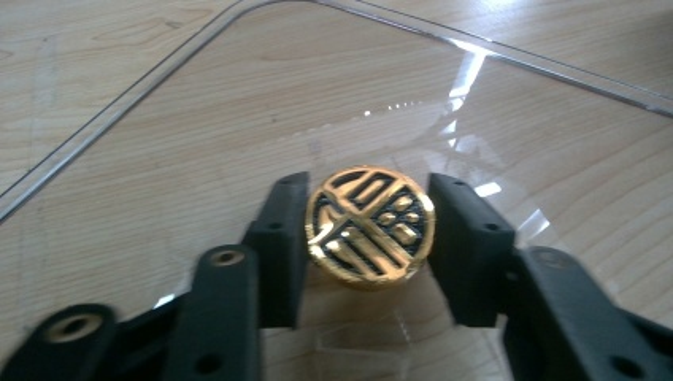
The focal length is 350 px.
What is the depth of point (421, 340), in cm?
10.3
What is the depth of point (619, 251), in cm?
11.6
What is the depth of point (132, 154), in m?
0.139
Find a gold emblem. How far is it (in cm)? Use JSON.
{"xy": [370, 210], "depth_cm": 8.8}
